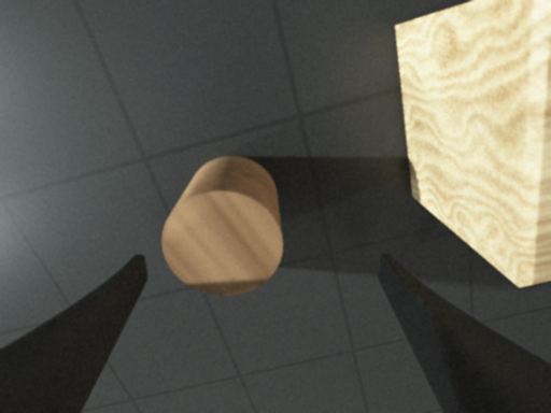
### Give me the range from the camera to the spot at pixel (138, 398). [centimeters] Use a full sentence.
From where the picture was taken, the spot at pixel (138, 398) is about 13.9cm away.

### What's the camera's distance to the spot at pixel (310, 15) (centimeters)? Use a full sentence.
The distance between the lens and the spot at pixel (310, 15) is 8.4cm.

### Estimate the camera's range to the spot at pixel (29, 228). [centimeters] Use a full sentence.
Along the camera's viewing axis, the spot at pixel (29, 228) is 10.5cm out.

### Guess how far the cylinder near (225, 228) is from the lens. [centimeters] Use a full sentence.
The picture puts the cylinder near (225, 228) at a depth of 7.4cm.

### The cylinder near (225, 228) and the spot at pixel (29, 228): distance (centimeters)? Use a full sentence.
Measured point to point, the cylinder near (225, 228) and the spot at pixel (29, 228) are 7.5cm apart.

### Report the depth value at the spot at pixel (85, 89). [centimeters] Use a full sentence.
From where the picture was taken, the spot at pixel (85, 89) is about 9.0cm away.

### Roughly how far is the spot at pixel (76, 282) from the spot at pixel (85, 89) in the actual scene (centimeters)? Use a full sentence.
The distance separating the spot at pixel (76, 282) and the spot at pixel (85, 89) is roughly 6.6cm.

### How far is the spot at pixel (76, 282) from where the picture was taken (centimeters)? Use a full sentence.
The estimated depth of the spot at pixel (76, 282) from the camera is 11.4cm.

